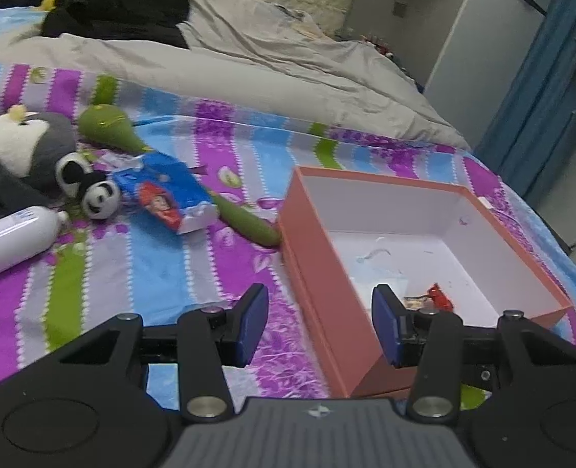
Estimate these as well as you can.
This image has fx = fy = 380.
- Estimate the distance from the camera to the surface at (138,175). Give it in inches. A rough figure will do. Digits only.
= 20
- Camera distance of the surface at (267,272) (inches)? A rough figure will do. Digits only.
= 21
- The surface at (104,24) is further than the surface at (562,349) by how much (inches)? A rough figure will do. Digits only.
= 31
